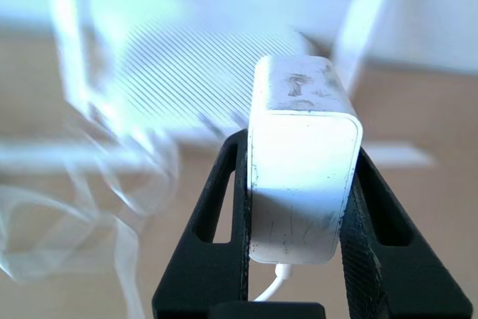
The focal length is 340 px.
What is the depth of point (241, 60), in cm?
34.8
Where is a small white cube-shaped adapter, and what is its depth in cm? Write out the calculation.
Position in the image: (305, 129)
Edge pixels: (247, 157), (355, 162)
Apparent size = √((355 - 247)² + (162 - 157)²) = 108 px
True size ≈ 3.0 cm
Depth = focal length × true size / apparent size = 340 × 3.0 / 108 = 9.4 cm
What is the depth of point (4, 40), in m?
0.32
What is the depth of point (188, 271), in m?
0.07
